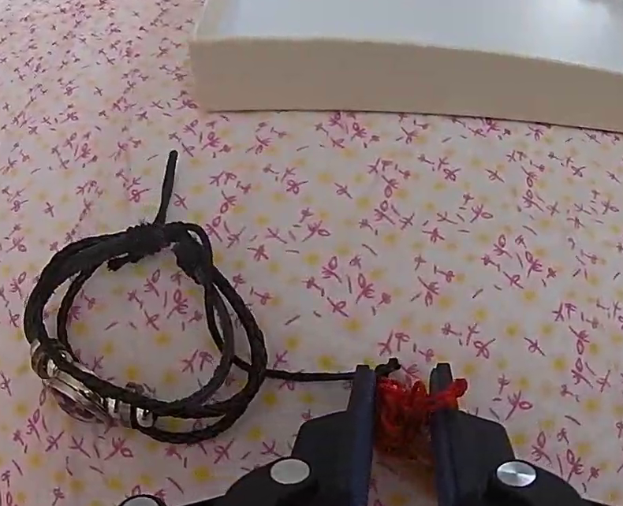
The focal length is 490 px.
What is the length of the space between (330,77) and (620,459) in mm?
162

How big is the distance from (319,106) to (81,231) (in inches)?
3.95

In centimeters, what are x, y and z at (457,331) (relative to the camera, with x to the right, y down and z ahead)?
(4.3, 2.3, 13.7)

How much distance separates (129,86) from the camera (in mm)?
200

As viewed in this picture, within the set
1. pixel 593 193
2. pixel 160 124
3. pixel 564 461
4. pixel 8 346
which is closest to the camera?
pixel 564 461

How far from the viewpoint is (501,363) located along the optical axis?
0.13 m

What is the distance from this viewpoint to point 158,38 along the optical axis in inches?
8.63

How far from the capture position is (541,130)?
0.18m

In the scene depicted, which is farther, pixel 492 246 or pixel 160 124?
pixel 160 124

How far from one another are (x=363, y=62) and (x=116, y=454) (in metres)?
0.15

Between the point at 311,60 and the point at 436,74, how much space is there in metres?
0.05

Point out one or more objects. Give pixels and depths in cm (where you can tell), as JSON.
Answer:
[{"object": "red knotted cord", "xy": [412, 411]}, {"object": "pink floral cloth", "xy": [481, 248], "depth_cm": 15.2}, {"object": "black leather bracelet", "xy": [142, 335]}]

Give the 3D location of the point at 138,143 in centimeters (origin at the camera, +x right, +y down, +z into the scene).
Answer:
(-6.9, -4.2, 17.9)

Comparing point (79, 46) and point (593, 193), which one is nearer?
point (593, 193)

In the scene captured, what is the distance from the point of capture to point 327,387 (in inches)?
5.12

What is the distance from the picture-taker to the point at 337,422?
0.315 feet

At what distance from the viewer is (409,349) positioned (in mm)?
135

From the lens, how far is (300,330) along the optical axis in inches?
5.47
